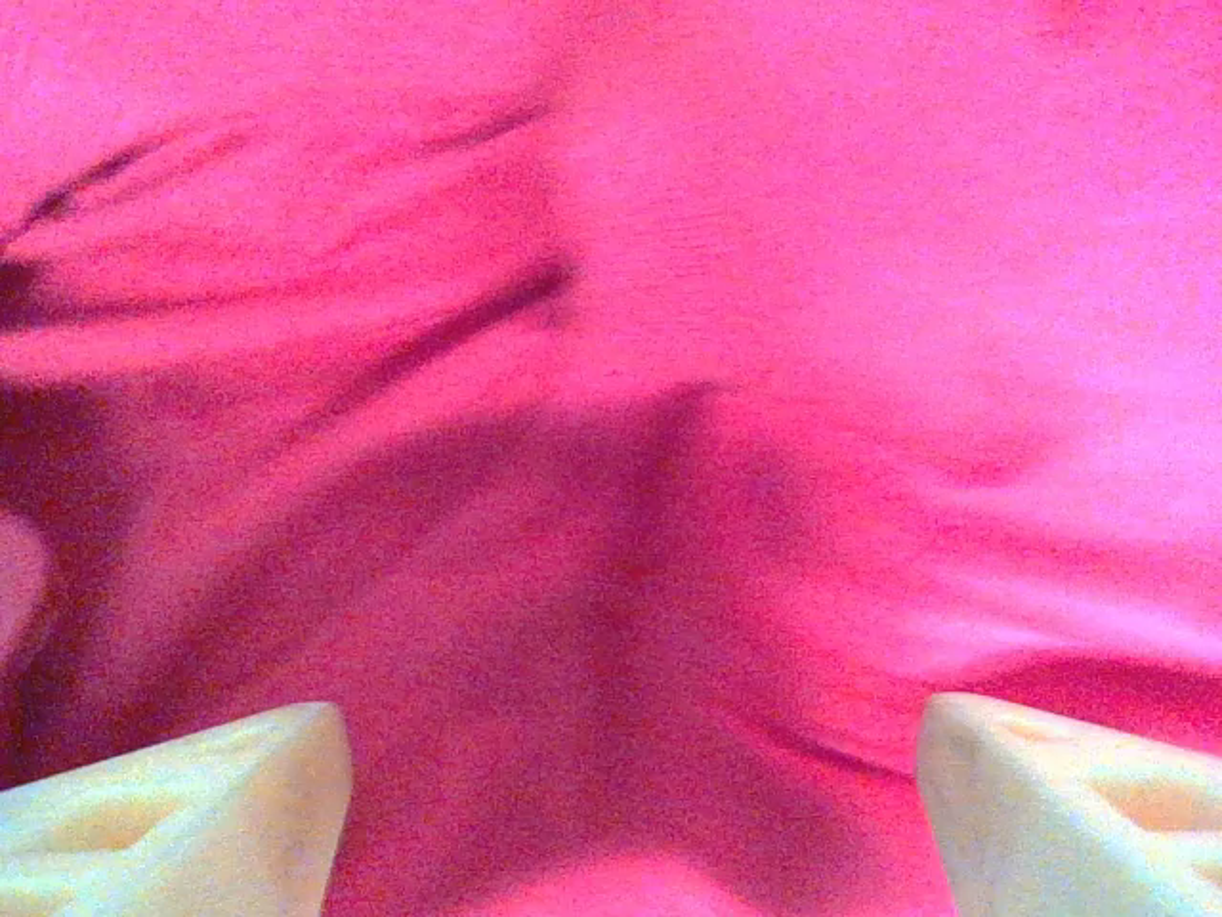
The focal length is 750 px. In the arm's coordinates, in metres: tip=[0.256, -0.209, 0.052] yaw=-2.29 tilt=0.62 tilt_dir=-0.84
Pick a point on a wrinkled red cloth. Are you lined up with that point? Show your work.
Wrinkled red cloth: pixel (621, 400)
Where the gripper would land, going straight down: (612, 692)
Gap right in the picture ≈ 0.003 m
Gap up in the picture ≈ 0.052 m
Picture right, in the arm's axes = (cos(yaw), sin(yaw)) = (cos(-2.29), sin(-2.29)) = (-0.659, -0.752)
Picture up, in the arm's axes = (-sin(yaw), cos(yaw)) = (0.752, -0.659)
Move = gap right · picture right + gap up · picture up = 0.003 · (-0.659, -0.752) + 0.052 · (0.752, -0.659) = (0.037, -0.037) m
Goal = tip + move = (0.256, -0.209) + (0.037, -0.037) = (0.293, -0.246) m
Length of the move = √(0.037² + (-0.037)²) = 0.052 m
Lined up (within 0.02 m)? 0.052 ≥ 0.02, so no
